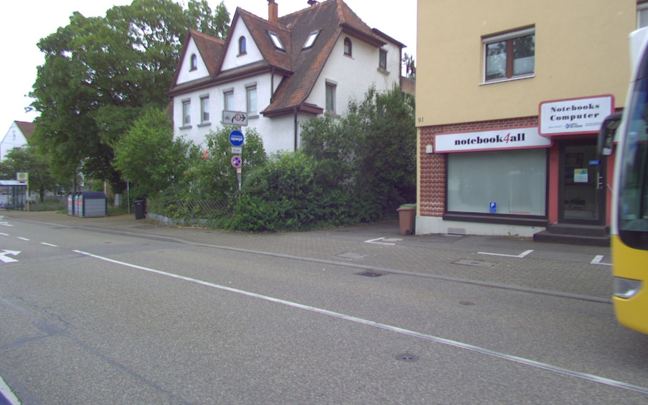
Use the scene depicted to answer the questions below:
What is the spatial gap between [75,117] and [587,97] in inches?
1347

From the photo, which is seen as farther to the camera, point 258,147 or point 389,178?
point 389,178

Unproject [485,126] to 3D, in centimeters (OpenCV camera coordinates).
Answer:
(475, -217, 1220)

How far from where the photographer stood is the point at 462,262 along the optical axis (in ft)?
29.8

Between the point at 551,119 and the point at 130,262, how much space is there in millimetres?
10879

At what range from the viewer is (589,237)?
33.1 feet

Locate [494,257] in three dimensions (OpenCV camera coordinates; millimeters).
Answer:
(3858, 1209, 9495)

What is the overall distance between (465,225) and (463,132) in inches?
109

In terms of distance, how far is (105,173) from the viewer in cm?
3292

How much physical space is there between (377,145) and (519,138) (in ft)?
27.7

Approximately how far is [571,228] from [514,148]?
8.13 feet

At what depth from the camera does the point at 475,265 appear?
8.73 m

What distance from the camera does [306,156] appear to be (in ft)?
56.3

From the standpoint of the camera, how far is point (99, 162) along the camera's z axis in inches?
1290

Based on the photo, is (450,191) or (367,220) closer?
(450,191)

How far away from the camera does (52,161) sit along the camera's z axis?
115ft

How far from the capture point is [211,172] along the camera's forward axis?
15305 millimetres

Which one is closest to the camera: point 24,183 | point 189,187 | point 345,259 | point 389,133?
point 345,259

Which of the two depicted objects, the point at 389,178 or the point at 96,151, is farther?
the point at 96,151

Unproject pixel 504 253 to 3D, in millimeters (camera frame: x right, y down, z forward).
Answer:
(4280, 1169, 9955)

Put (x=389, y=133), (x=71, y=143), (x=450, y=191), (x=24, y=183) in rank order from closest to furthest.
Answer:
1. (x=450, y=191)
2. (x=389, y=133)
3. (x=71, y=143)
4. (x=24, y=183)

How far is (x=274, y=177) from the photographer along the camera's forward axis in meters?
15.0

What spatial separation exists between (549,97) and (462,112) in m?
2.34
